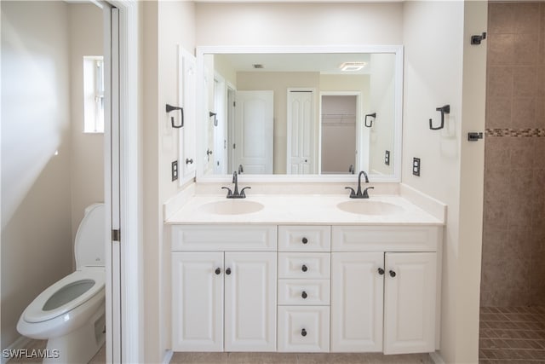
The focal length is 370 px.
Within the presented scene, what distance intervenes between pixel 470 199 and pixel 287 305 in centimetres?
107

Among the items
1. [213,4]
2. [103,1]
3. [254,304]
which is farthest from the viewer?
[213,4]

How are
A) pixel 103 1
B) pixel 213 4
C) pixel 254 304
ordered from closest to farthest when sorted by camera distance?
pixel 103 1
pixel 254 304
pixel 213 4

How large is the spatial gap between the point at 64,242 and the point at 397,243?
7.35 feet

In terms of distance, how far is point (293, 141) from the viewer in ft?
8.99

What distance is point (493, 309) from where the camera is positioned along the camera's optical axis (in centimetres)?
274

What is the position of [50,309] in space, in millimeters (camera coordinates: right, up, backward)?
(-1232, -710, -2064)

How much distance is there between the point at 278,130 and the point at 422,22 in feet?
3.78

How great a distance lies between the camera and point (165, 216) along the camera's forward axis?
1.96m

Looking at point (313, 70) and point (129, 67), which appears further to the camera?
point (313, 70)

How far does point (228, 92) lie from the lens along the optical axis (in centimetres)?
269

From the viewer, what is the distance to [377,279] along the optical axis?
1.99 metres

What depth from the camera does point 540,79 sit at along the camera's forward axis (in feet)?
8.64

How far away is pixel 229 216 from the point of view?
81.7 inches

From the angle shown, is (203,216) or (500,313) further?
(500,313)

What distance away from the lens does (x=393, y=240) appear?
1.99m

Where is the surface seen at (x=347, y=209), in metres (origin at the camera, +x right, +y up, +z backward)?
(0.50, -0.18, -2.49)

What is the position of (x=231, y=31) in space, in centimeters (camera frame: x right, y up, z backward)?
(-29, 104, -259)

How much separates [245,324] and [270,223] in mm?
568

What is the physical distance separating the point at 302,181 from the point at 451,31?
1.31m

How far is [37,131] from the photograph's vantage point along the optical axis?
2352mm

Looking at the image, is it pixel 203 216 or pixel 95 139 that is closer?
pixel 203 216

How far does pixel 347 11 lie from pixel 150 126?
5.31 feet
